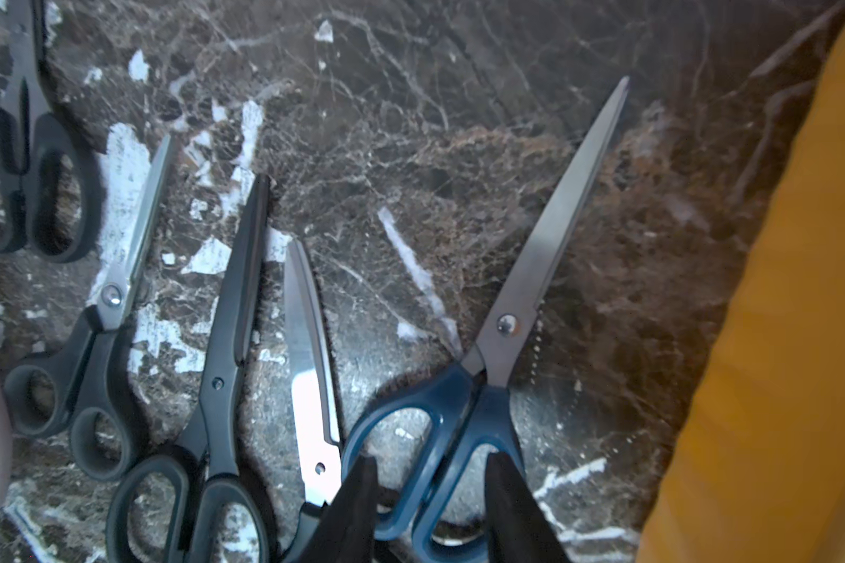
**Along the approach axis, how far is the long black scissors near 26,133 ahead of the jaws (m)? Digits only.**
0.080

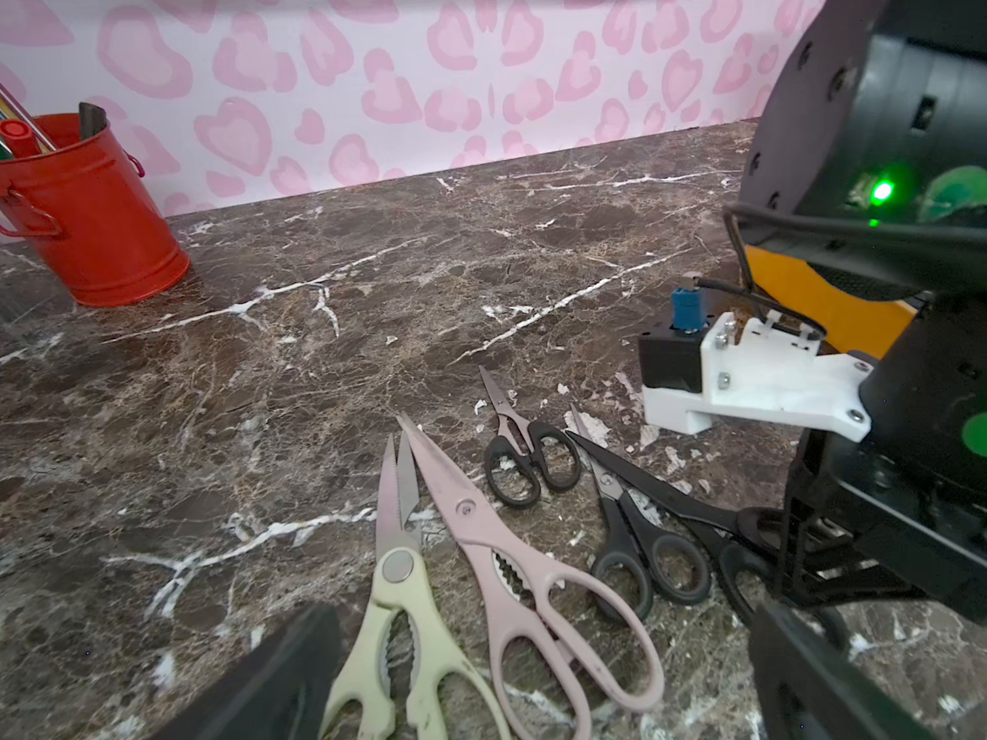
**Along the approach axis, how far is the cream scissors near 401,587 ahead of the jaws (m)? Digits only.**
0.088

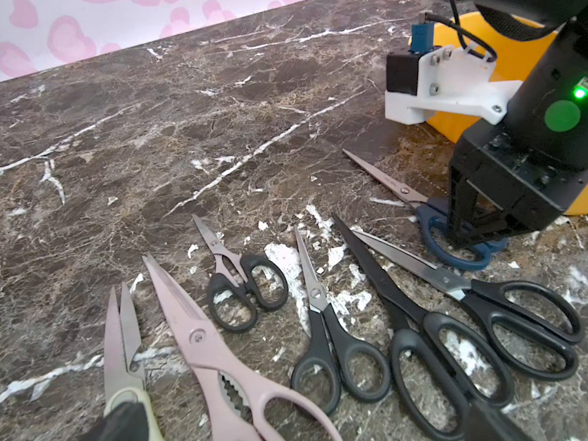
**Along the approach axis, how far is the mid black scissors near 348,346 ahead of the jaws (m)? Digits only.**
0.107

